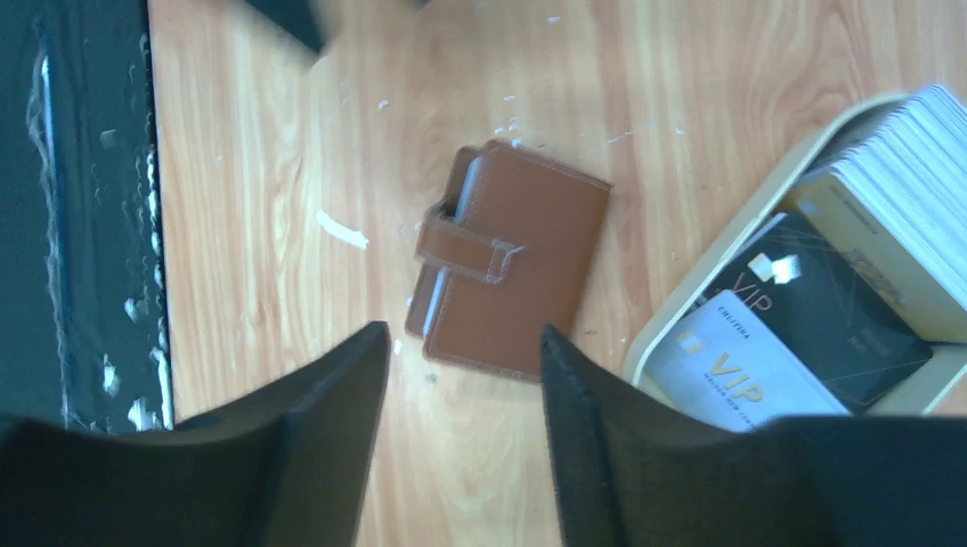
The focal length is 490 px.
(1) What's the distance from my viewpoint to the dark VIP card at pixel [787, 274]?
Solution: 21.9 cm or so.
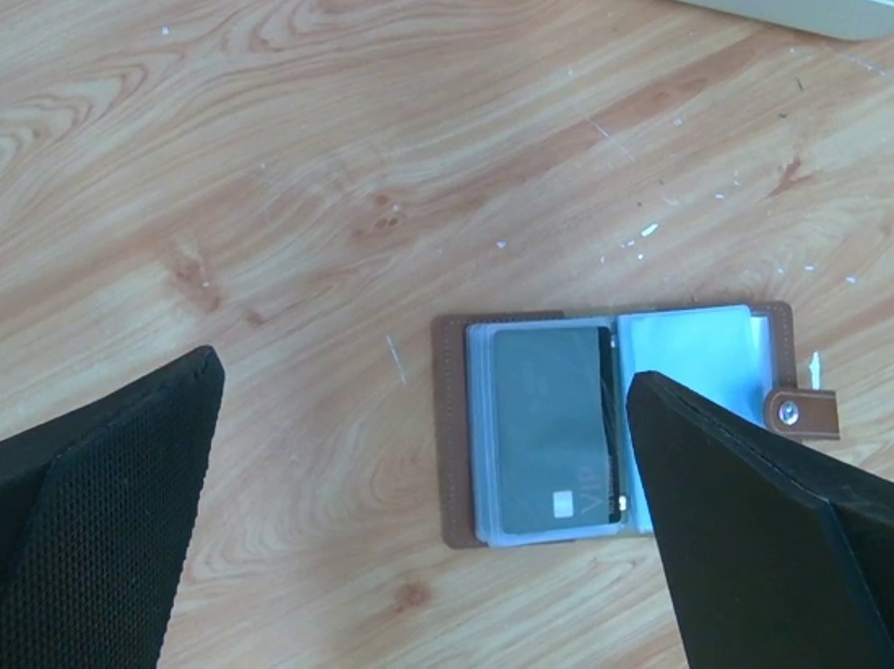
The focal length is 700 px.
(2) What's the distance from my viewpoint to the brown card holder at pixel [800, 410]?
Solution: 29.3 cm or so.
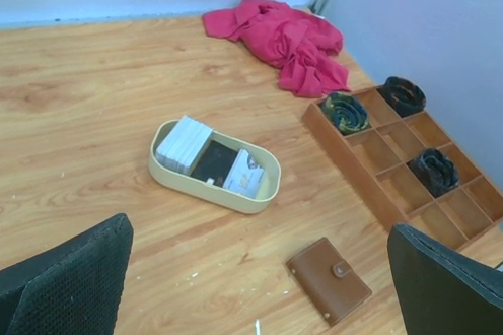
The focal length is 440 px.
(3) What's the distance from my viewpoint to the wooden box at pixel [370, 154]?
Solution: 79.5 cm or so.
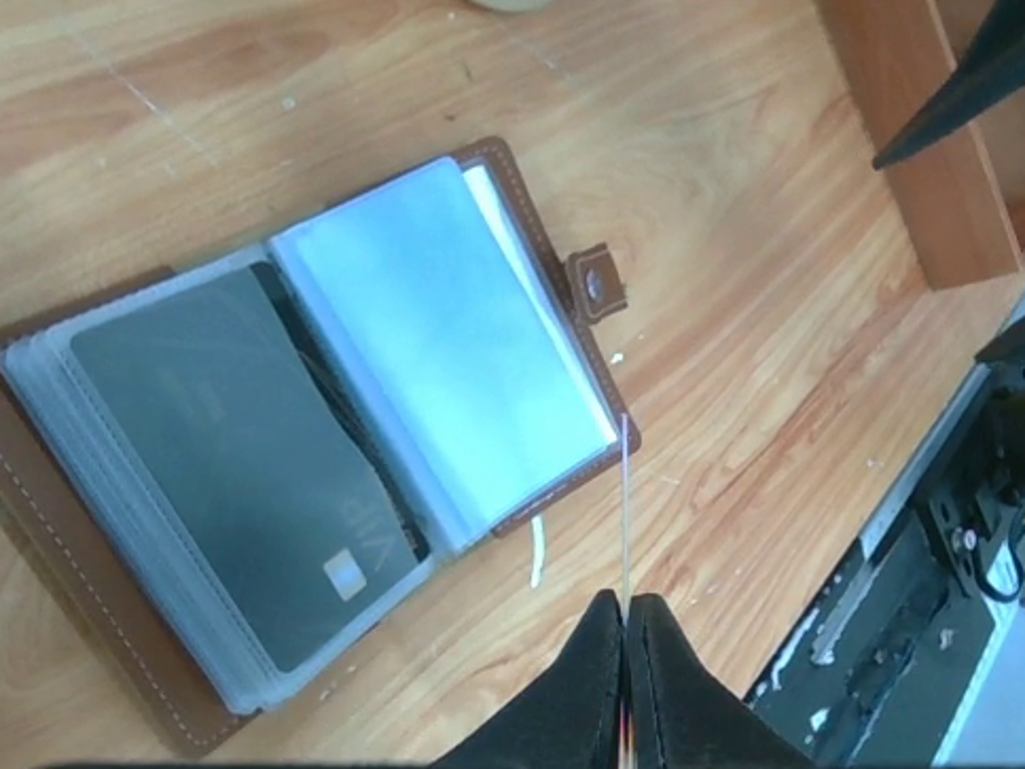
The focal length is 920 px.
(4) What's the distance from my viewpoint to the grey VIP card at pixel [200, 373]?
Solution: 20.4 cm or so.
